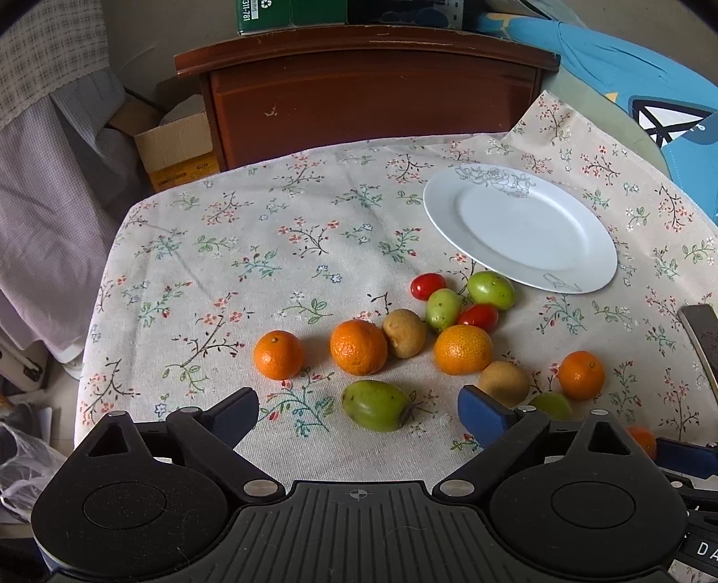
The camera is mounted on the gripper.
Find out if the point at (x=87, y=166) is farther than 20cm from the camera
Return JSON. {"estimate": true}
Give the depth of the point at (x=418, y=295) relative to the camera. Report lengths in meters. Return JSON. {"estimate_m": 0.23}
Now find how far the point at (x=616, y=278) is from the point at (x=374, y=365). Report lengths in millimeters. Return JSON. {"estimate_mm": 248}
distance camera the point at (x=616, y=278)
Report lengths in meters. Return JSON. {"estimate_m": 0.25}
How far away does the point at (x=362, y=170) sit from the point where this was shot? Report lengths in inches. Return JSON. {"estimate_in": 14}
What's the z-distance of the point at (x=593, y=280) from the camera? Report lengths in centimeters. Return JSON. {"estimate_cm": 23}
